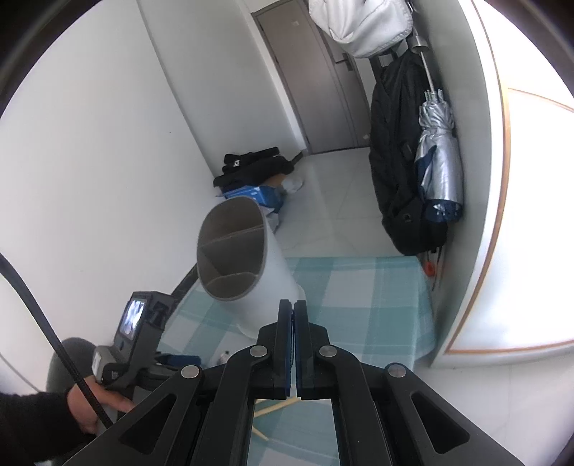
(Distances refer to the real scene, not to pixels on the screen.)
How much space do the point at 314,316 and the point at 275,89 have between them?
8.287 feet

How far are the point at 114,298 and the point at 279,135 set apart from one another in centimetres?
206.3

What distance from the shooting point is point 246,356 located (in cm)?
7.3

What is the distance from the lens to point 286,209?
5.109ft

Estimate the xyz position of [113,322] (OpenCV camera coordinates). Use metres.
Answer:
(-0.900, 0.367, 0.784)

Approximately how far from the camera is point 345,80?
5.691 ft

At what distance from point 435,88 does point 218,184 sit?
52.34 inches

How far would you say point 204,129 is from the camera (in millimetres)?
1283

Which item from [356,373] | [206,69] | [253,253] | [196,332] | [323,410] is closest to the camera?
[356,373]

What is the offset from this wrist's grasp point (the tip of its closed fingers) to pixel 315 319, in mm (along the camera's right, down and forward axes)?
(30, 65, 175)

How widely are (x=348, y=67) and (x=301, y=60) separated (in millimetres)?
518

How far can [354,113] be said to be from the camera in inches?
77.52

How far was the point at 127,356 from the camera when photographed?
12.8 cm

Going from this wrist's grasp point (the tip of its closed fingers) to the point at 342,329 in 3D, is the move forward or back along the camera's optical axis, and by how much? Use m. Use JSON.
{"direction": "forward", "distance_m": 0.147}

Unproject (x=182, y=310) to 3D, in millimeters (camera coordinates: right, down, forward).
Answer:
(-234, 131, 413)

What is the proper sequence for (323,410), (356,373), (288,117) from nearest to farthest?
(356,373) → (323,410) → (288,117)

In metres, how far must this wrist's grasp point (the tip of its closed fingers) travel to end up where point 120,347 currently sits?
0.17

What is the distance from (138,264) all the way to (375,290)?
1.12m

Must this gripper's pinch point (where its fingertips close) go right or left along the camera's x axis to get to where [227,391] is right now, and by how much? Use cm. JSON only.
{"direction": "left", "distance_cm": 2.1}

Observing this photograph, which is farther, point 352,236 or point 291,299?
point 352,236

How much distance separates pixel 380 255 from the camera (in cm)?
91.9

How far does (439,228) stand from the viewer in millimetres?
384

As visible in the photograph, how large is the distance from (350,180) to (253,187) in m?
0.75

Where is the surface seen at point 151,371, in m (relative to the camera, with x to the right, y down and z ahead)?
(-0.120, 0.104, 0.137)

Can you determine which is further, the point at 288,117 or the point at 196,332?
the point at 288,117

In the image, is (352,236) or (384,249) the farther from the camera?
(352,236)

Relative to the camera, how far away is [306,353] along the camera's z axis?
0.08 meters
